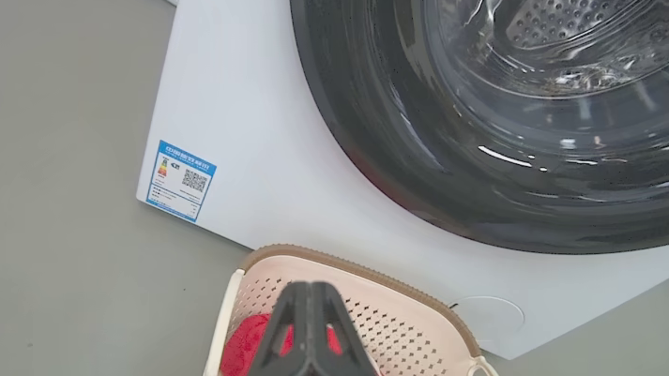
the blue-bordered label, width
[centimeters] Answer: Approximately 7.1 centimeters.
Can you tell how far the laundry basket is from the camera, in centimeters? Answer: Approximately 55.4 centimeters.
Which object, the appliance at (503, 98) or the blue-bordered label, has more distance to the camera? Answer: The blue-bordered label.
